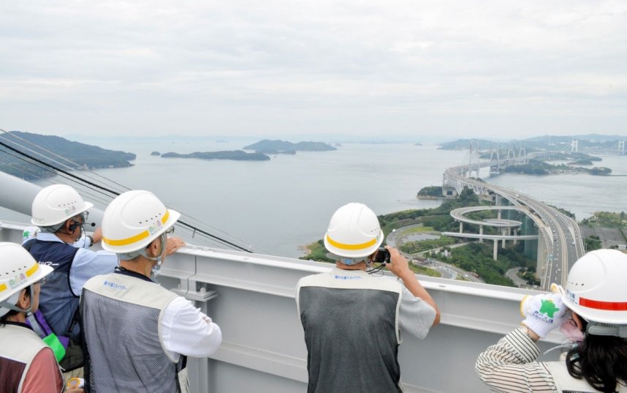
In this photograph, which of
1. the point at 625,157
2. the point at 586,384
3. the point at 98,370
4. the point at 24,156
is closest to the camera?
the point at 586,384

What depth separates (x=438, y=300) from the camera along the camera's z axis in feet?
7.89

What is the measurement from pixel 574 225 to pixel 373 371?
9665mm

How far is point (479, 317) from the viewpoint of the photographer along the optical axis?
2322 millimetres

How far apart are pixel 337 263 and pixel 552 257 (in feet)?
20.6

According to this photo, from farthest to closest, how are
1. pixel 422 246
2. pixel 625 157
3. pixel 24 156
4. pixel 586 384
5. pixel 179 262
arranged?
pixel 625 157 → pixel 422 246 → pixel 24 156 → pixel 179 262 → pixel 586 384

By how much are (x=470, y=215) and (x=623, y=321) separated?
17462 mm

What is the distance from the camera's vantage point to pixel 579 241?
6.43m

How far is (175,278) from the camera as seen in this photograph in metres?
3.31

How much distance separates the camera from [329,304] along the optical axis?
1.92m

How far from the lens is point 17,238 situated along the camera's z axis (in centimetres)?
428

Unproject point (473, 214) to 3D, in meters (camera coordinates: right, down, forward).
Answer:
(6.29, 0.69, 18.33)

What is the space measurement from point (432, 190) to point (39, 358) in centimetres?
3978

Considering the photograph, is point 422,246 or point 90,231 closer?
point 90,231

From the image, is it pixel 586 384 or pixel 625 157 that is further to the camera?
pixel 625 157

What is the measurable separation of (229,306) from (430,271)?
1065 cm

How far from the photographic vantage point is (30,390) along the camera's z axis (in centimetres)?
156

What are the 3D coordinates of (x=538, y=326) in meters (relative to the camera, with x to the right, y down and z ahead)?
(0.81, 0.47, 1.69)

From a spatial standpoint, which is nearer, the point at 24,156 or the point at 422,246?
the point at 24,156

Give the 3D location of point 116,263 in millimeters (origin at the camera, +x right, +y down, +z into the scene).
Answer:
(-1058, 361, 2500)

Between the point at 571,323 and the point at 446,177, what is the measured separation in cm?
3425

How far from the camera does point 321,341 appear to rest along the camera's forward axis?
6.25 ft

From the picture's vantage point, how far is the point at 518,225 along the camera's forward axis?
14.4m
